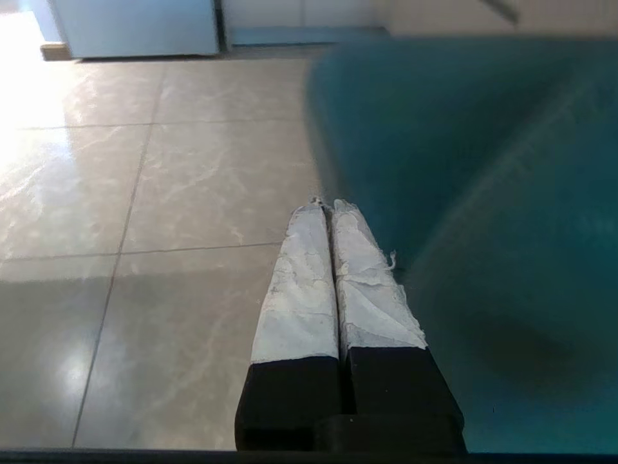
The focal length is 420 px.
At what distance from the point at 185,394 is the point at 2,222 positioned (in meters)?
0.718

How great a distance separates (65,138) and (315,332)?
154.7 centimetres

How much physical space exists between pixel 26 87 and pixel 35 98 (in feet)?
0.382

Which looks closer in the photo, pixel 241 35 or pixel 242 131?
pixel 242 131

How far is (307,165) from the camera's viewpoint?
1.333 metres

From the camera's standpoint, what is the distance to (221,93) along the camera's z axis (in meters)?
1.637

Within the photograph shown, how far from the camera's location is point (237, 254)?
1.045 metres

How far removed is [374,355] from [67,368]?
0.904 m

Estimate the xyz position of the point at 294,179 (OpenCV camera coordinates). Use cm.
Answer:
(-4.5, -16.0, 127.5)

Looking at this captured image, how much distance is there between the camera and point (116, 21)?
1.661 metres

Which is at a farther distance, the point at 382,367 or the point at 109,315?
the point at 109,315

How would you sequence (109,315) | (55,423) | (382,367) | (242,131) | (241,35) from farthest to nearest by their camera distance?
(241,35), (242,131), (109,315), (55,423), (382,367)

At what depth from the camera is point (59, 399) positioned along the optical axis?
75.0 centimetres

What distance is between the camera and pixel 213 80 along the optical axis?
170.5 cm

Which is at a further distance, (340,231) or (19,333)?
(19,333)

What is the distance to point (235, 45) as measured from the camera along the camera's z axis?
192.0cm

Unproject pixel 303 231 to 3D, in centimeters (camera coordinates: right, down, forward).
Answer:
(-0.1, 0.0, 10.9)

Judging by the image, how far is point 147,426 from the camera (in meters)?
0.733

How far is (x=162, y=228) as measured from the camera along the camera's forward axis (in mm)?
1088

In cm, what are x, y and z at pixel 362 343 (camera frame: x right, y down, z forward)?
(1.0, 2.0, 7.7)

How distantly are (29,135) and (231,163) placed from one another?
2.298 ft

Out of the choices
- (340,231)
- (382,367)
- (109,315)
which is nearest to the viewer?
(382,367)

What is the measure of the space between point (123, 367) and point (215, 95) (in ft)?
3.757
